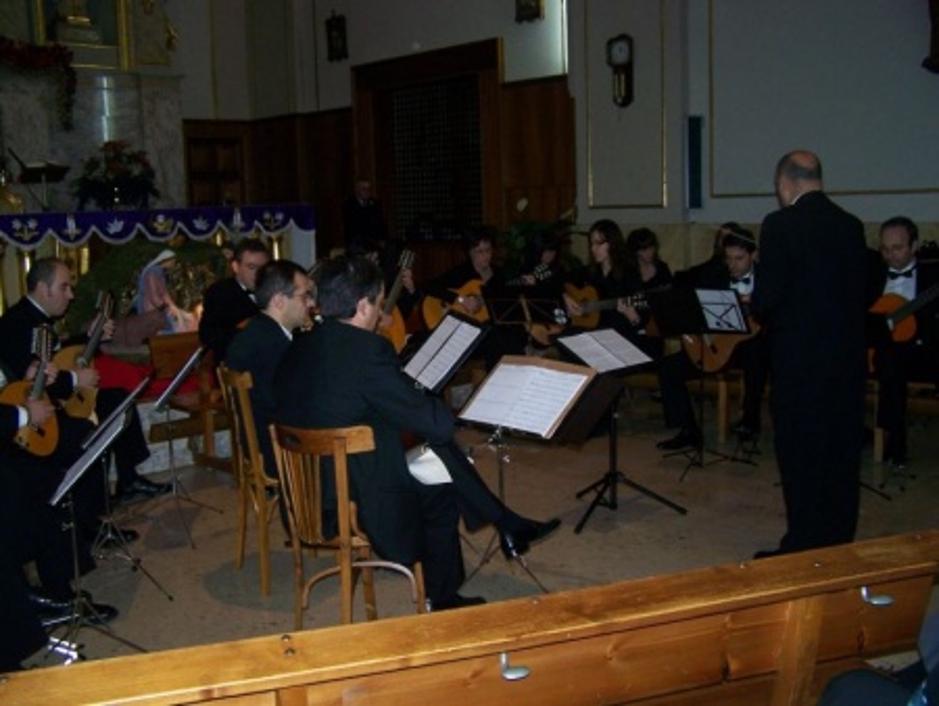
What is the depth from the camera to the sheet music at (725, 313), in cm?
539.1
